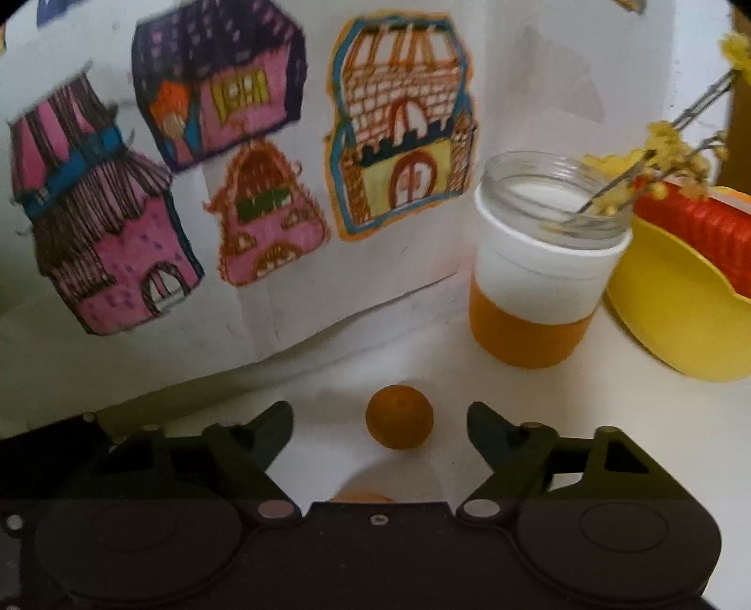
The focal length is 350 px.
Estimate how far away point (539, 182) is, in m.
0.15
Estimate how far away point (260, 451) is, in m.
0.10
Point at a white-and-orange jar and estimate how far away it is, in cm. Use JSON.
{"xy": [546, 261], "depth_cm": 14.1}
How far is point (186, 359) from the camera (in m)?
0.15
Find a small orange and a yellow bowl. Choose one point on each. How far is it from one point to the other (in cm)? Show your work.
Small orange: pixel (397, 415), depth ≈ 16.0 cm
Yellow bowl: pixel (671, 297), depth ≈ 14.1 cm
Difference across the image ≈ 16.1 cm
Depth difference = 16.0 − 14.1 = 1.9 cm
Straight-line distance = √(difference across the image² + depth difference²) = √(16.1² + 1.9²) = 16.2 cm
